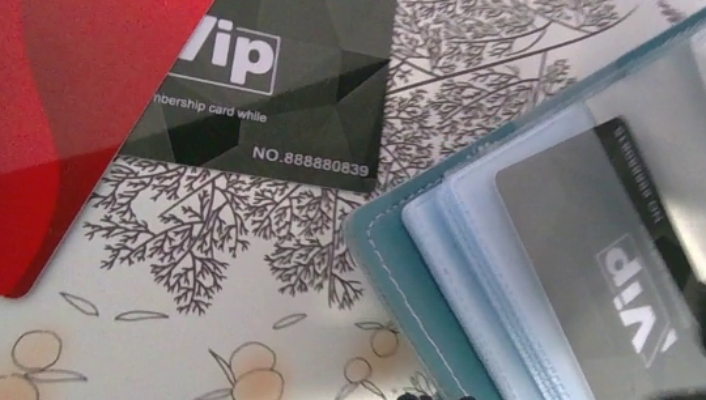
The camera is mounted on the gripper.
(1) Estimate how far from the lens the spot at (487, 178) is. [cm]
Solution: ~11.8 cm
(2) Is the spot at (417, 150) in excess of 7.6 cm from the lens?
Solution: Yep
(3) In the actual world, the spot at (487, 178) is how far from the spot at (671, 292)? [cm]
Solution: ~6.4 cm
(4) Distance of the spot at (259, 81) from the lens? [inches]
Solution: ~5.4 in
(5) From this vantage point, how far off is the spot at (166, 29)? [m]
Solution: ~0.135 m
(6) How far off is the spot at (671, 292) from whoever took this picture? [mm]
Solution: ~137 mm
